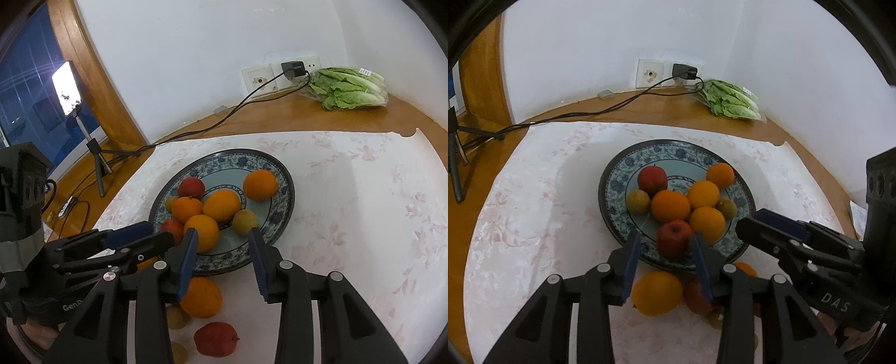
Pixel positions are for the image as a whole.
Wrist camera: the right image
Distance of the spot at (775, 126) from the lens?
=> around 19.2 inches
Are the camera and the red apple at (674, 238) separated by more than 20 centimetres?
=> no
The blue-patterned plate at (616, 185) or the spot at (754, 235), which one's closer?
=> the spot at (754, 235)
